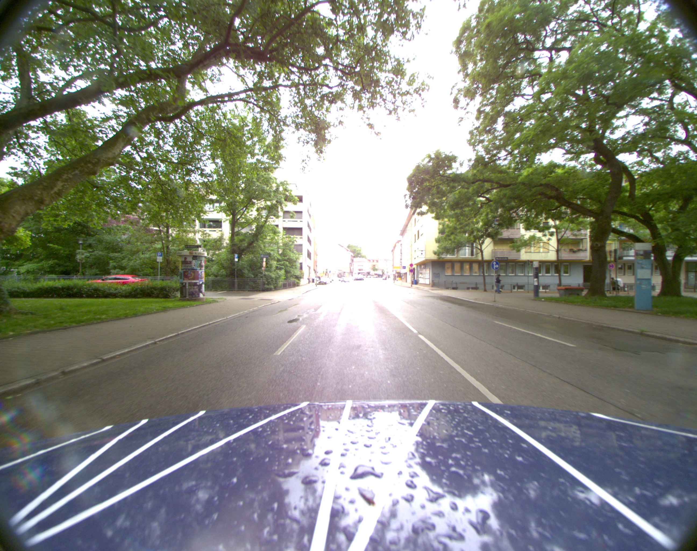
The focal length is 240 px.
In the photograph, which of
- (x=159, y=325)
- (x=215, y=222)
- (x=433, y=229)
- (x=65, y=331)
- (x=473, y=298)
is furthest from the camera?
(x=215, y=222)

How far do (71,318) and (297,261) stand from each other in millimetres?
25969

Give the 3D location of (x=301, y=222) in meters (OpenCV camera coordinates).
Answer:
(-9.02, -10.23, 45.44)

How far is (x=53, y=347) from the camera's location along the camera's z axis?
5647 millimetres

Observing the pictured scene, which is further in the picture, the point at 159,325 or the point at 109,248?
the point at 109,248

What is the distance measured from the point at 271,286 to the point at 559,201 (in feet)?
73.8

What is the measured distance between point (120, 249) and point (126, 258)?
1160 millimetres

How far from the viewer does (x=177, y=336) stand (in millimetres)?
6990

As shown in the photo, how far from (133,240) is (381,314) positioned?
28819mm

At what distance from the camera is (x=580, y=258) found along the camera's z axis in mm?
32814

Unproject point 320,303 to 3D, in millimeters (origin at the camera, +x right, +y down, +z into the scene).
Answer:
(-1822, 1590, 15436)

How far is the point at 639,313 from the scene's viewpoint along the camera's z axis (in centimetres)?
1014

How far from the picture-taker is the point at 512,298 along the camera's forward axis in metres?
19.2

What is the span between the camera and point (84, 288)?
608 inches

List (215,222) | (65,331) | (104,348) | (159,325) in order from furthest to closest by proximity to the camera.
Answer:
(215,222)
(159,325)
(65,331)
(104,348)

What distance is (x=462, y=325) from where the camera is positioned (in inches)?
327

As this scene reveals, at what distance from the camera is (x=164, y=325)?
27.2 feet

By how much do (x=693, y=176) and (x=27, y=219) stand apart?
2609 cm

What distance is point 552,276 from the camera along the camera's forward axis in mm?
34447

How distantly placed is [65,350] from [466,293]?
2444 centimetres

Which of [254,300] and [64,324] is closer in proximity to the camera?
[64,324]

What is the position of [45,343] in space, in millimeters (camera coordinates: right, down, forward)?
(-7311, 1557, 5872)

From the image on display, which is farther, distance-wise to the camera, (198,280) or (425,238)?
(425,238)
